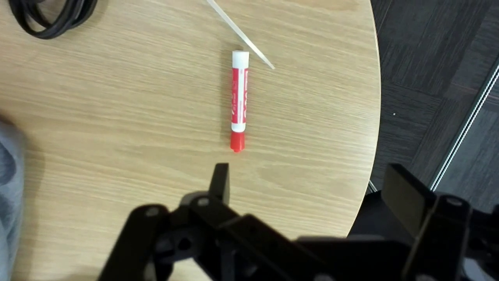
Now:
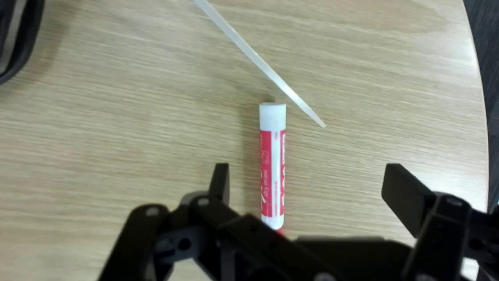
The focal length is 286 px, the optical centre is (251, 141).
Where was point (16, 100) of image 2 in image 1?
[80, 38]
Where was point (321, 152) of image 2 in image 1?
[271, 85]
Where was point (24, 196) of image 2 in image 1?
[83, 101]
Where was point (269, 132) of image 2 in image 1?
[237, 69]
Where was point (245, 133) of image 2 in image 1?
[223, 69]
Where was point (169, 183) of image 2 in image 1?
[174, 99]
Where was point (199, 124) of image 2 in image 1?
[194, 61]
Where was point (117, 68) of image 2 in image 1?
[143, 21]
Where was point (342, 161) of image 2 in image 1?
[285, 93]
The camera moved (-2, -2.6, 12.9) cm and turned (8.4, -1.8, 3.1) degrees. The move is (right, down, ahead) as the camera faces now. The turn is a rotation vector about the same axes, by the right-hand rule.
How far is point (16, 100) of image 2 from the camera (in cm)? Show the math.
Same point in image 1: (80, 38)
Lens distortion: small
Corrected for the turn = (80, 38) rotated by (-8.4, 1.8, -3.1) degrees = (94, 93)
Parallax in x = 94 - 16 = 78 px
Pixels from centre = 94 - 251 = -157 px
Depth = (focal length * move right - pixels from centre * move ahead) / parallax = (286 * (-2) - (-157) * 12.9) / 78 = (-572 - (-2025.3)) / 78 = 1453.3 / 78 = 18.6 cm
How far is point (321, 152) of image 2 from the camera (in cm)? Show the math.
Same point in image 1: (271, 85)
Lens distortion: small
Corrected for the turn = (271, 85) rotated by (-8.4, 1.8, -3.1) degrees = (278, 126)
Parallax in x = 278 - 321 = -43 px
Pixels from centre = 278 - 251 = 27 px
Depth = (focal length * move right - pixels from centre * move ahead) / parallax = (286 * (-2) - 27 * 12.9) / (-43) = (-572 - 348.3) / (-43) = -920.3 / (-43) = 21.4 cm
